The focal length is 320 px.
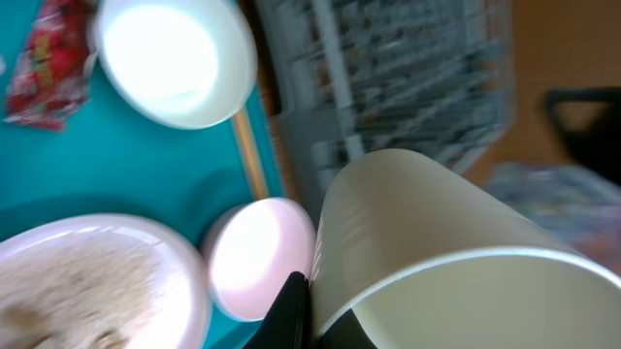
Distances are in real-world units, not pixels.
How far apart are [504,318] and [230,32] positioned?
0.274 metres

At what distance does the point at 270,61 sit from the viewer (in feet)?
1.128

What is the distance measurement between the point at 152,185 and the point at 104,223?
0.048 metres

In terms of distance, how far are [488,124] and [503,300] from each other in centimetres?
59.8

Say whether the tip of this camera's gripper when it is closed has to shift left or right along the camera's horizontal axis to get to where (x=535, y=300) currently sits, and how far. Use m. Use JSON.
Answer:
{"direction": "right", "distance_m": 0.084}

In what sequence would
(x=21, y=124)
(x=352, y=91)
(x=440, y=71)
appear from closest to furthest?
(x=21, y=124) < (x=352, y=91) < (x=440, y=71)

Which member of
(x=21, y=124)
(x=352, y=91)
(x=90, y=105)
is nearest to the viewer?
(x=21, y=124)

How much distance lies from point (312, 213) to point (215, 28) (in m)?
0.229

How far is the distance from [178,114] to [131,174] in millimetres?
68

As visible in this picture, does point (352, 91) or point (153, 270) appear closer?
point (153, 270)

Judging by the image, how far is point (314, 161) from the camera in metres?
0.350

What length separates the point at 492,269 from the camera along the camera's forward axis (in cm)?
12.7

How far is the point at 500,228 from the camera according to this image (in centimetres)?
7.3

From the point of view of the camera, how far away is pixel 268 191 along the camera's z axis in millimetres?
355

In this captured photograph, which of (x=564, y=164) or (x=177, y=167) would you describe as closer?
(x=177, y=167)

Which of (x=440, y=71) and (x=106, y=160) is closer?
(x=106, y=160)

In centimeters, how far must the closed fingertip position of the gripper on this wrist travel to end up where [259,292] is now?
25.2

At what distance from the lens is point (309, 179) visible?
0.370 m

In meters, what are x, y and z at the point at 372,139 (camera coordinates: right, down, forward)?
(0.090, -0.055, 0.467)

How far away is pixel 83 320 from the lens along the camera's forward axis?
0.782 ft

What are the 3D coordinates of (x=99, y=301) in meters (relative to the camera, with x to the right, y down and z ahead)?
(-0.167, 0.100, 0.246)

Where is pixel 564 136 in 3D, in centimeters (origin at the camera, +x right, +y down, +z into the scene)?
(19.1, -3.0, 23.5)

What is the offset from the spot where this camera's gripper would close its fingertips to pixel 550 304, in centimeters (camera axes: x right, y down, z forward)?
(8.5, 1.2, 1.5)

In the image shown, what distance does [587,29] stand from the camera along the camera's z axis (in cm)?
64.6

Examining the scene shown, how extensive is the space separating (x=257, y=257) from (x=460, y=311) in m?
0.234

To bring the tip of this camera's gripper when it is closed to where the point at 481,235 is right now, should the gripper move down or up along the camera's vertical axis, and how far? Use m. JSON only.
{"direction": "up", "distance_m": 0.020}

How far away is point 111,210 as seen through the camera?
25.4 centimetres
